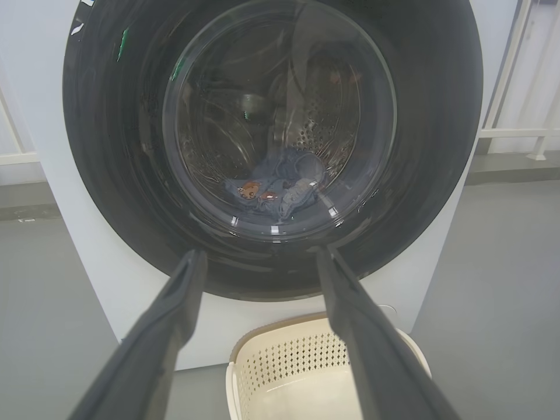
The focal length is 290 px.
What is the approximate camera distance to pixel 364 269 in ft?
1.43

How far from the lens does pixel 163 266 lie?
39.7 centimetres

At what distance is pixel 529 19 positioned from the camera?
115.4 centimetres

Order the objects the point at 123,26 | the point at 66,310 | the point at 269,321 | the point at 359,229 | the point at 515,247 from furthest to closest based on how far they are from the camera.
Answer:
the point at 515,247
the point at 66,310
the point at 269,321
the point at 359,229
the point at 123,26

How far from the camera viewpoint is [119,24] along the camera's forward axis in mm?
269

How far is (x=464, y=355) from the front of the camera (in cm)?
60.7

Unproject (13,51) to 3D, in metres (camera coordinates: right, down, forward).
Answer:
(-0.286, -0.172, 0.291)

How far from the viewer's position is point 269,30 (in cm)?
32.2

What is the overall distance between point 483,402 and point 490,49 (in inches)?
23.66

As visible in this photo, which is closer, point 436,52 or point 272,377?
point 436,52

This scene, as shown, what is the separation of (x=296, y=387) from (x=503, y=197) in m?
1.32

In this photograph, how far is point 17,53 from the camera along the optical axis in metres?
0.29

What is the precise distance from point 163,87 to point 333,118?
224 mm

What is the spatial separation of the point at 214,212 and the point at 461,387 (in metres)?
0.59

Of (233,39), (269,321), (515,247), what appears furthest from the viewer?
(515,247)

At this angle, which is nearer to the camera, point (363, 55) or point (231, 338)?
point (363, 55)

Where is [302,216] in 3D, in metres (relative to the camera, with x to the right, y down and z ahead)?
(0.038, 0.011, 0.479)

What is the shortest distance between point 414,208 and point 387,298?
0.754ft

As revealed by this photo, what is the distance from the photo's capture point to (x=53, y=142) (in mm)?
334

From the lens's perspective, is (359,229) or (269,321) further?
(269,321)

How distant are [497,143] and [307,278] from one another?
1.50 meters

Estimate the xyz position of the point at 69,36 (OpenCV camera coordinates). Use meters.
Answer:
(-0.201, -0.167, 0.265)

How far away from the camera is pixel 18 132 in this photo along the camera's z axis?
1044 mm
